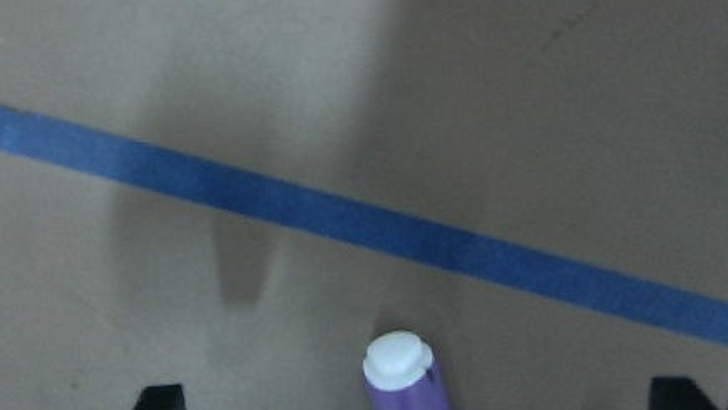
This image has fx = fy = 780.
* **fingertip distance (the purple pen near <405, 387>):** 0.3 centimeters
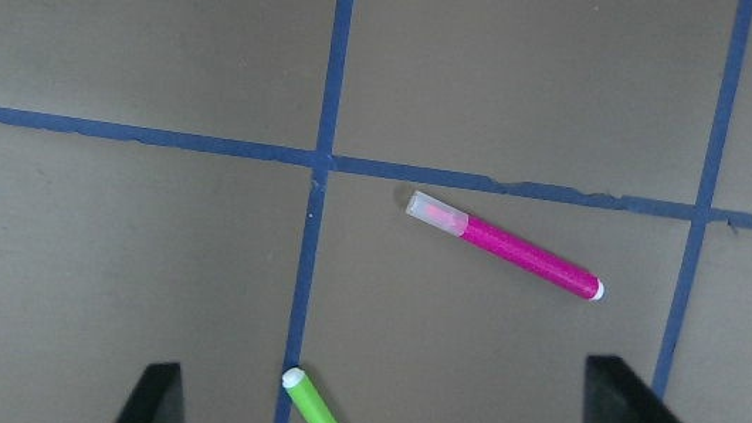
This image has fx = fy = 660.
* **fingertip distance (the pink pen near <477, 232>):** 25.1 centimeters
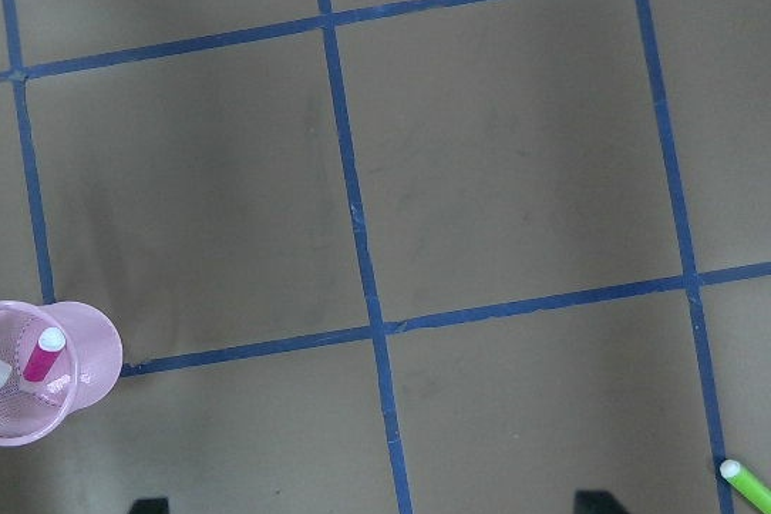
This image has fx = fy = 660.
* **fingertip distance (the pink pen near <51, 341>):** 29.6 centimeters
